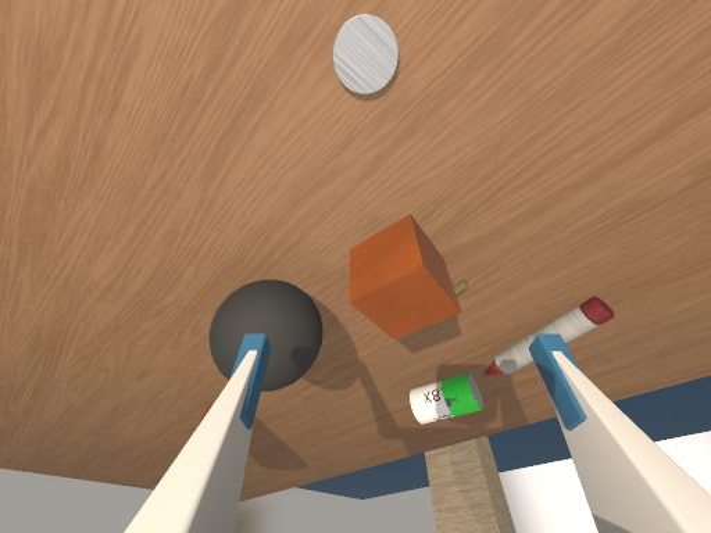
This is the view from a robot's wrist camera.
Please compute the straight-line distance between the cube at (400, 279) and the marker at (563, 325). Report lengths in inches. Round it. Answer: Looks like 6 in.
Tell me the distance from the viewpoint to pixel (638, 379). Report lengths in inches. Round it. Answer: Roughly 12 in from the viewpoint.
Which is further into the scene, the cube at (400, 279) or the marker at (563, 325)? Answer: The marker is further.
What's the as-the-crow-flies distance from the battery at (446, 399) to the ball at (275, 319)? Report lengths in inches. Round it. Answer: It comes to 8 in.
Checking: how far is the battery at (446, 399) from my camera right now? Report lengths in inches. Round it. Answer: About 11 in.
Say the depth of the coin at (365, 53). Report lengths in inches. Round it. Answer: 4 in.
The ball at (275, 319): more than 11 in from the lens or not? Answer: no
